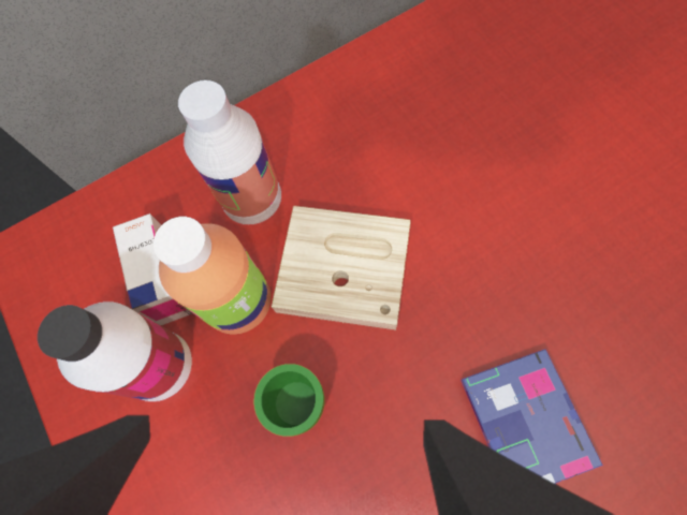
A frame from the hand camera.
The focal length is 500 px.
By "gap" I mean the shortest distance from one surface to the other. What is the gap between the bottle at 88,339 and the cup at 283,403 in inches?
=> 2.6in
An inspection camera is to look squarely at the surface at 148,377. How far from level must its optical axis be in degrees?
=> 0 degrees
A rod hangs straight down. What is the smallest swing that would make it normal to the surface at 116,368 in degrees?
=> 60 degrees
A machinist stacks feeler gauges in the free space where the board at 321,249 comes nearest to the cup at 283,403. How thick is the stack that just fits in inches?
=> 1.7in
